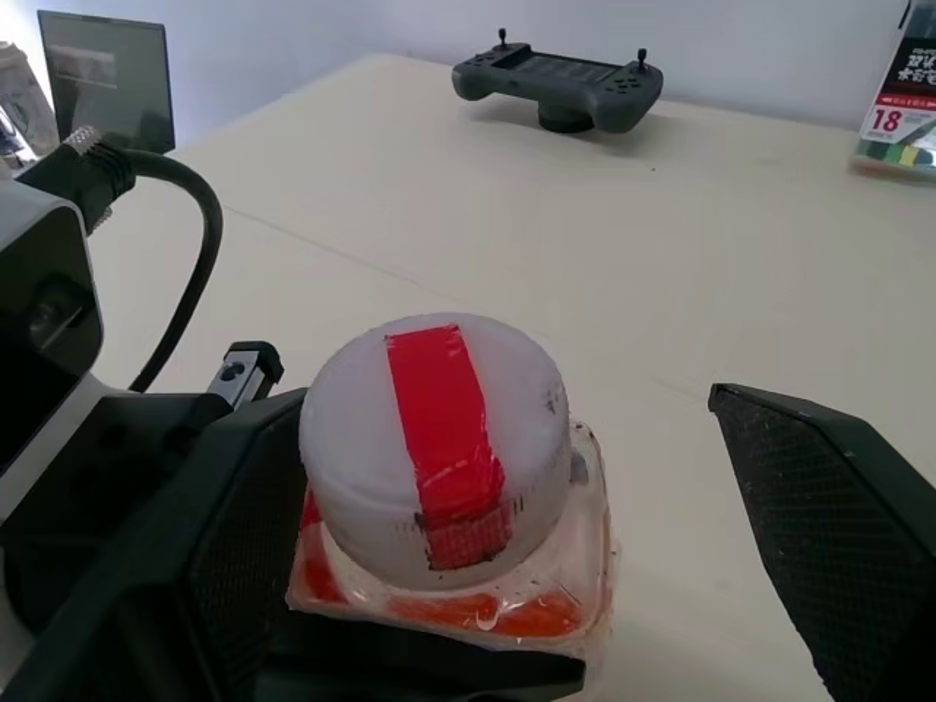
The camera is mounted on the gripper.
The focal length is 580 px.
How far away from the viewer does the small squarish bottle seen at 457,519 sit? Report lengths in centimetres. The camera is 7.6 centimetres from the small squarish bottle seen at 457,519.
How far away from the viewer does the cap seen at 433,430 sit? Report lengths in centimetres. The camera is 7.7 centimetres from the cap seen at 433,430.
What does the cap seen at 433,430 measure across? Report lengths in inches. I'd put it at 1.5 inches.
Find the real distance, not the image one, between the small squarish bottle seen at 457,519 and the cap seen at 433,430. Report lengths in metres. Around 0.012 metres.
